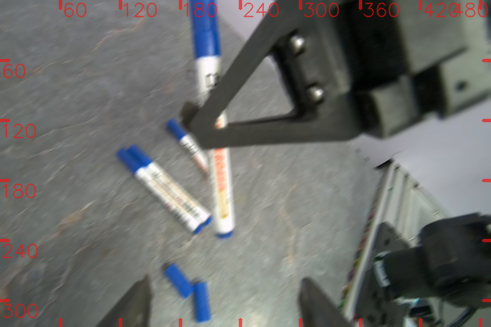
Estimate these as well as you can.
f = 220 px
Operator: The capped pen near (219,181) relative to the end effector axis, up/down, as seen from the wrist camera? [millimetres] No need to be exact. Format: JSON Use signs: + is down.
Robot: {"down_mm": -24}
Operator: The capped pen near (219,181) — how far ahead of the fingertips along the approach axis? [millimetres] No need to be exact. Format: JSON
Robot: {"result_mm": 53}
